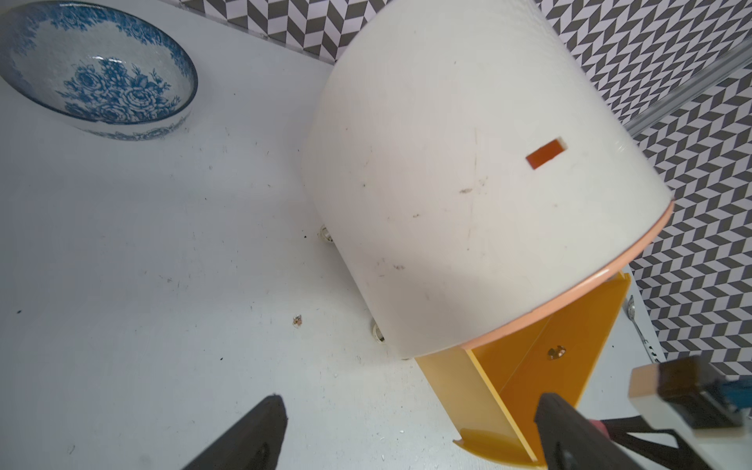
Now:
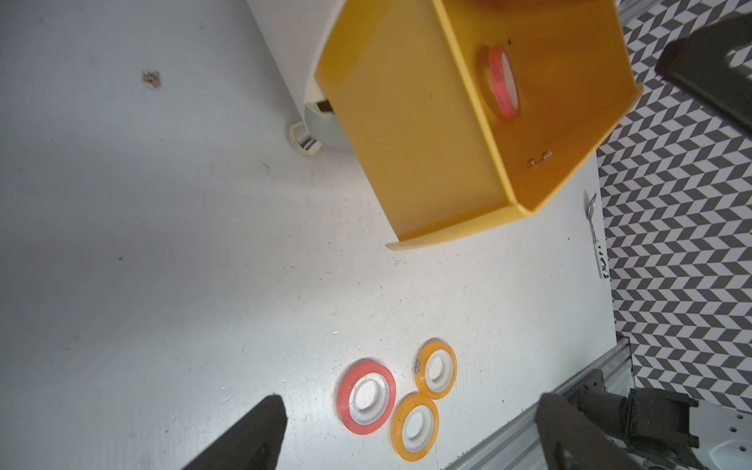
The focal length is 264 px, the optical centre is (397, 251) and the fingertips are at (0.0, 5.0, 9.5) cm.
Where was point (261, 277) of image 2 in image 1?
[358, 447]
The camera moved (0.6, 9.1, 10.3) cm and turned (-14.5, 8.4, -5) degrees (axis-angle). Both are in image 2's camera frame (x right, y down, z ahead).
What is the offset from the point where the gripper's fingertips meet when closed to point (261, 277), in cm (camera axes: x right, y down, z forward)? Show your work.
Same point in image 1: (358, 447)
Lens distortion: small, but non-square pixels can throw off triangulation
Depth by eye: about 19.5 cm
Right of the camera = (x - centre x) * depth / focal length = (261 - 397) * 19.5 / 264 = -10.0 cm
Down from the camera = (y - centre y) * depth / focal length = (277 - 251) * 19.5 / 264 = 1.9 cm
Offset = (right, down, depth) - fingertips = (-10.0, 1.9, 19.5) - (0.0, 5.0, 9.5) = (-10.0, -3.1, 10.0) cm
Between the fingers? no
